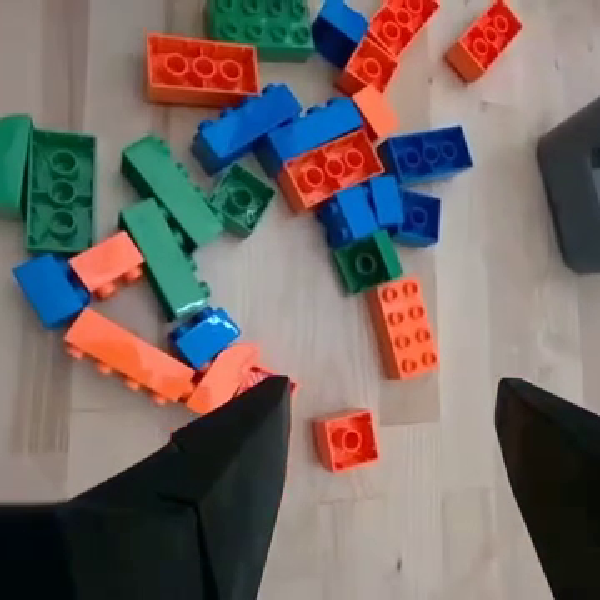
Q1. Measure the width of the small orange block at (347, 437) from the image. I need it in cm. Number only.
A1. 3.9

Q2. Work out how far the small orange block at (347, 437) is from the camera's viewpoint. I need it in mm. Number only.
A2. 337

